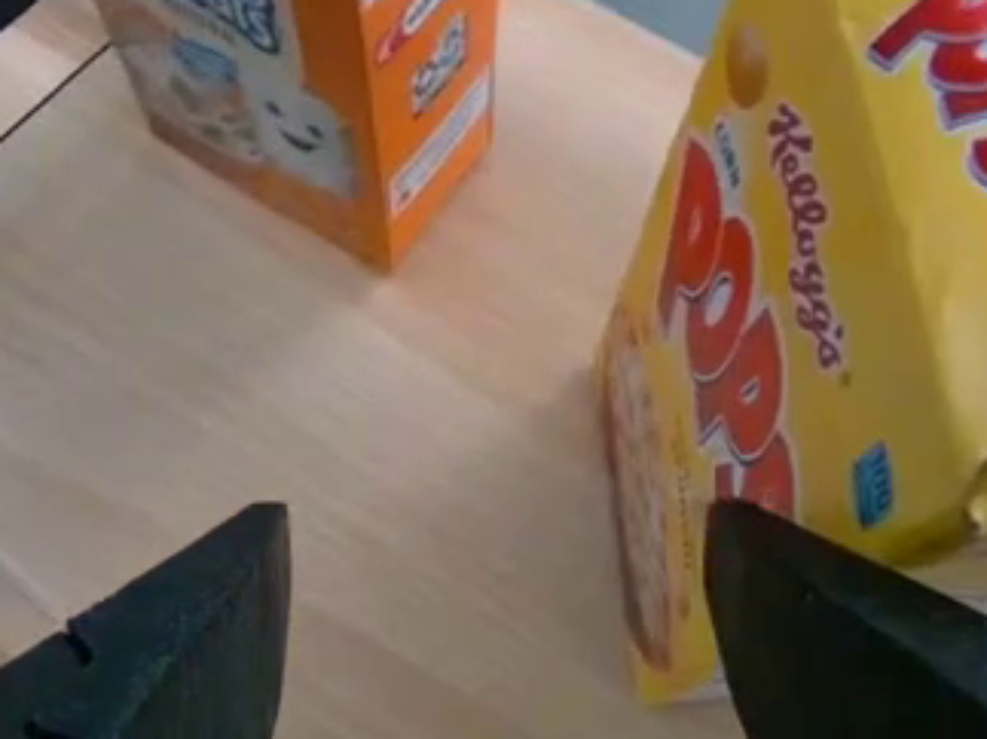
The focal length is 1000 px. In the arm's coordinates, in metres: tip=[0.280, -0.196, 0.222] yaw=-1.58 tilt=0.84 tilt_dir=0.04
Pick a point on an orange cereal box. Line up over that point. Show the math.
Orange cereal box: pixel (291, 4)
Where the gripper would land: (495, 681)
Error right in the picture ~ -0.031 m
Error up in the picture ~ 0.088 m
Picture right, in the arm's axes = (cos(yaw), sin(yaw)) = (cos(-1.58), sin(-1.58)) = (-0.009, -1.000)
Picture up, in the arm's axes = (-sin(yaw), cos(yaw)) = (1.000, -0.009)
Move = error right * picture right + error up * picture up = -0.031 * (-0.009, -1.000) + 0.088 * (1.000, -0.009) = (0.088, 0.030) m
Target = tip + move = (0.280, -0.196) + (0.088, 0.030) = (0.368, -0.166) m
Distance to move = sqrt(0.088**2 + 0.030**2) = 0.093 m
Lined up before moving (within 0.02 m)? 0.093 >= 0.02, so no
